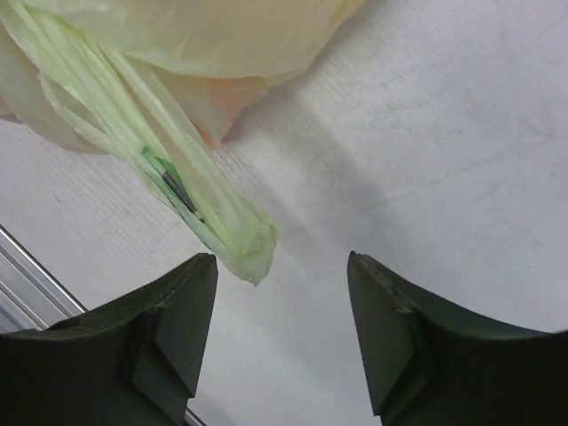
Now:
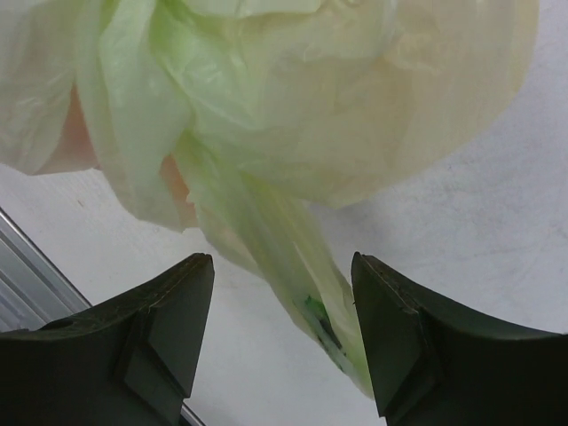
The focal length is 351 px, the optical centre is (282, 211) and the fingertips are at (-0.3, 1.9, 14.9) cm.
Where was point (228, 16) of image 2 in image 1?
out of view
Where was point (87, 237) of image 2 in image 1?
[69, 234]
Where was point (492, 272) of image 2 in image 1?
[473, 193]
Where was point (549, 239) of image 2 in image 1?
[523, 139]
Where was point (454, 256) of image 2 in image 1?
[424, 181]
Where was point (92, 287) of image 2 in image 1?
[87, 293]
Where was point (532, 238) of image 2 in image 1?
[502, 143]
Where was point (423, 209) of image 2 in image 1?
[373, 135]
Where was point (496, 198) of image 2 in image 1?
[446, 107]
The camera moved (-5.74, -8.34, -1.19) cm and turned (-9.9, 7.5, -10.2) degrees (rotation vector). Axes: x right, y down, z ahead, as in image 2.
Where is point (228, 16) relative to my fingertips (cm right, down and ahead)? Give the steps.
Same point in image 1: out of view, so can't triangulate
Estimated depth ≈ 9.1 cm
Right of the camera = (x − centre x) × depth / focal length = (228 − 282) × 9.1 / 351 = -1.4 cm
Down from the camera = (y − centre y) × depth / focal length = (16 − 211) × 9.1 / 351 = -5.1 cm
Offset = (right, down, depth) − fingertips = (-1.4, -5.1, 9.1) − (-0.3, 1.9, 14.9) = (-1.1, -7.0, -5.8) cm
Would closing now pinch that exact spot? no
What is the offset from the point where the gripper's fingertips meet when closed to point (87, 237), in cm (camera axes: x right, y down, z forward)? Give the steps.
Same point in image 1: (69, 234)
Lens distortion: small
With the camera's turn undone = (69, 234) rotated by (9.9, -7.5, 10.2) degrees = (2, 126)
Shift in y = 126 − 237 = -111 px
Pixels from centre = 126 − 211 = -85 px
Depth = (focal length × move down − pixels from centre × move ahead) / shift = (351 × (-8.34) − (-85) × (-1.19)) / (-111) = (-2927.34 − 101.15) / (-111) = -3028.49 / (-111) = 27.3 cm
Right of the camera = (x − centre x) × depth / focal length = (87 − 282) × 27.3 / 351 = -15.2 cm
Down from the camera = (y − centre y) × depth / focal length = (237 − 211) × 27.3 / 351 = 2.0 cm
Offset = (right, down, depth) − fingertips = (-15.2, 2.0, 27.3) − (-0.3, 1.9, 14.9) = (-14.9, 0.1, 12.4) cm
Would closing now pinch that exact spot? no
